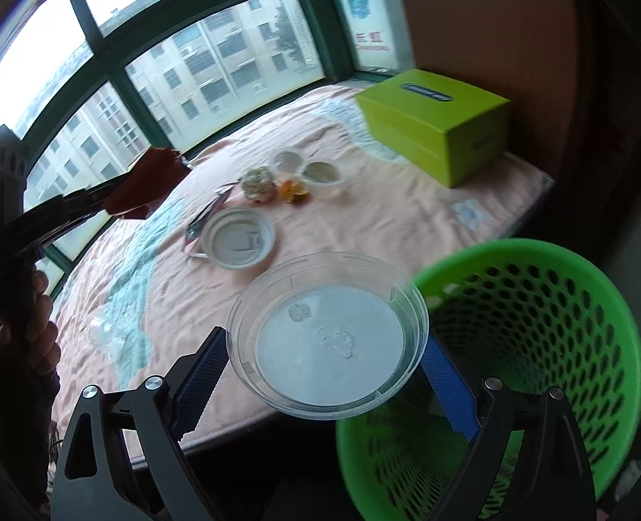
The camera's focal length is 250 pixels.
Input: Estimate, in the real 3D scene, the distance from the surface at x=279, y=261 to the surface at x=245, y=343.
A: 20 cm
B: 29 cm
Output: A
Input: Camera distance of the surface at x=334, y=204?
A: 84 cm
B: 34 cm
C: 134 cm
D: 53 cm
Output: B
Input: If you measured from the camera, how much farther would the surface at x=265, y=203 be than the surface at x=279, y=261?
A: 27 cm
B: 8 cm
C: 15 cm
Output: B
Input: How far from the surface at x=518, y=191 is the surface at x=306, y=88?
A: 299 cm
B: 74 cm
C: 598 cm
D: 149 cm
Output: B
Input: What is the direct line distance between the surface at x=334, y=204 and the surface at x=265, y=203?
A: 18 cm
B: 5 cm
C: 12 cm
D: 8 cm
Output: C
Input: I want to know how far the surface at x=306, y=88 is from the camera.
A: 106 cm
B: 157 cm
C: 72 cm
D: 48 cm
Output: C
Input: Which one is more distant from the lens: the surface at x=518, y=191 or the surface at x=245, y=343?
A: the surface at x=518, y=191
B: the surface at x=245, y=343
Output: A
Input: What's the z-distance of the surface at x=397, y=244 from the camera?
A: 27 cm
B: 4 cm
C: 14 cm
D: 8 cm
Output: A
